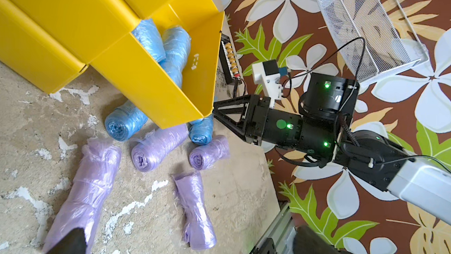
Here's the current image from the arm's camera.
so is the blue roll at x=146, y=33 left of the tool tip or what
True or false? True.
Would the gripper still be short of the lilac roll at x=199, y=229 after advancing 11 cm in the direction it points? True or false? True.
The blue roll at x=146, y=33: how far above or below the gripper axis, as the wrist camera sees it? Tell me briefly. I'd say 4.7 cm up.
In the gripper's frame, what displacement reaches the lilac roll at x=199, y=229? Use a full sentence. Move the gripper 0.9 cm to the right, 21.1 cm down and 16.5 cm forward.
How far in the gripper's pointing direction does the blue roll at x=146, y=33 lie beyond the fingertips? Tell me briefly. The blue roll at x=146, y=33: 17.0 cm.
